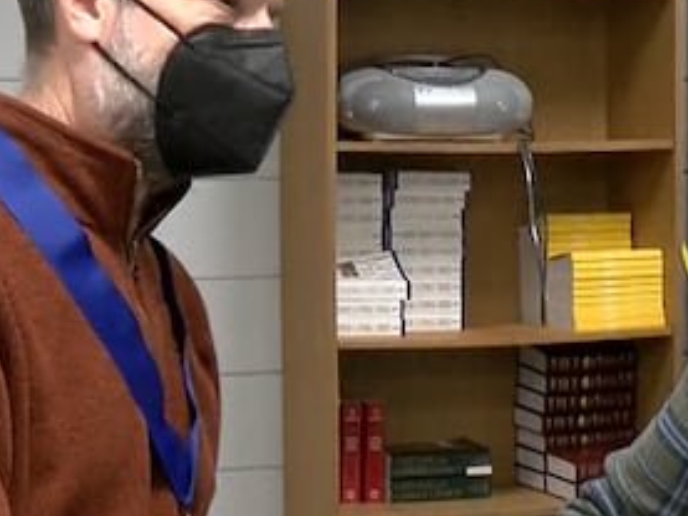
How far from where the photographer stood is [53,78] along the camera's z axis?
74.5 inches

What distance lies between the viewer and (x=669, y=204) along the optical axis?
12.7 feet

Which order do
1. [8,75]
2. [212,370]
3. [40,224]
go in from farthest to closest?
[8,75] > [212,370] > [40,224]

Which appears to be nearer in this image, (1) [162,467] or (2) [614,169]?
(1) [162,467]

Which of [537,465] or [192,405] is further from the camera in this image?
[537,465]

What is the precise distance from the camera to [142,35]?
1881 millimetres

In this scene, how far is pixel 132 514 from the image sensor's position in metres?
1.67

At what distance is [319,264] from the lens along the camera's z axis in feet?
12.0

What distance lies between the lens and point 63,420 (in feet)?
5.32

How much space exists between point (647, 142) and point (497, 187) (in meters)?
0.39

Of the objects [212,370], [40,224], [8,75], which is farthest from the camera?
[8,75]

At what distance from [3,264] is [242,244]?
88.5 inches

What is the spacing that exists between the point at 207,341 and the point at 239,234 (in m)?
1.82

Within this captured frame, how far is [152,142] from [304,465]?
1973 mm

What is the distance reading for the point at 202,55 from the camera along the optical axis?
1.91m

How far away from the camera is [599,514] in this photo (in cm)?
195

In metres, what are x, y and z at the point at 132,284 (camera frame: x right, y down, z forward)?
(-0.21, 0.03, 1.80)

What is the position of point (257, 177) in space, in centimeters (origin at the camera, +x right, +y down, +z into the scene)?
(-19, -17, 388)

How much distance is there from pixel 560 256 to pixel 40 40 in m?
2.15

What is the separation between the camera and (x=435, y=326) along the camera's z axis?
151 inches

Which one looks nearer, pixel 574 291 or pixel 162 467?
pixel 162 467

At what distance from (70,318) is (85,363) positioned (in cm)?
4

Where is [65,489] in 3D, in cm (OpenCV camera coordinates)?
(-25, 21, 161)
